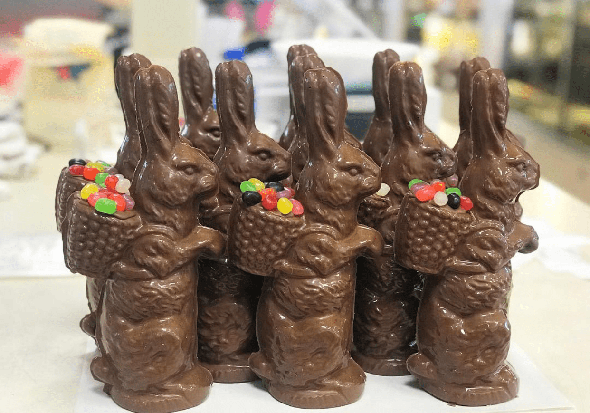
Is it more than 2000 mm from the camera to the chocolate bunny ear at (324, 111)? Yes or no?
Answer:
No.
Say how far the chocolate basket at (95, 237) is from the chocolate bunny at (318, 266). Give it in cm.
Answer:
Roughly 17.0 cm in a straight line.
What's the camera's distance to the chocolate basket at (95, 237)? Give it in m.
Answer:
I'd estimate 0.859 m.
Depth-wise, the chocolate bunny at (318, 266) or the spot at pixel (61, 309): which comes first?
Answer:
The chocolate bunny at (318, 266) is the nearer one.
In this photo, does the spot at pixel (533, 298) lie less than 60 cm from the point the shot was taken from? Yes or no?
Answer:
No.
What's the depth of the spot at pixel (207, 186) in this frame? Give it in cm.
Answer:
I'd say 86.7 cm.
